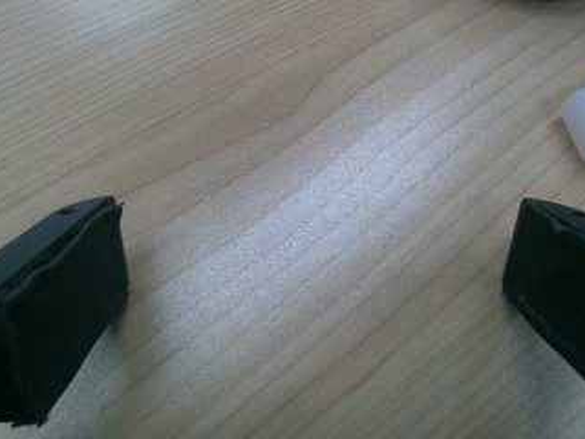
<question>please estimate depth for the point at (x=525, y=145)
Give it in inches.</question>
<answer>It's 4.5 in away.</answer>
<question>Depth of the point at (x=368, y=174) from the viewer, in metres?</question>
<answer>0.109 m or so.</answer>
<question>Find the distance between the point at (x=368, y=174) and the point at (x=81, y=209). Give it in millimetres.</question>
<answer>I'd say 71 mm.</answer>
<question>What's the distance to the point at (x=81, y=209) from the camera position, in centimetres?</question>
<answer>Around 7.5 cm.</answer>
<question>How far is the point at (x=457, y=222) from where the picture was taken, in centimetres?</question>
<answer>About 10.4 cm from the camera.</answer>
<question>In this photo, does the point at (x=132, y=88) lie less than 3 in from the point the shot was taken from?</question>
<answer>nope</answer>
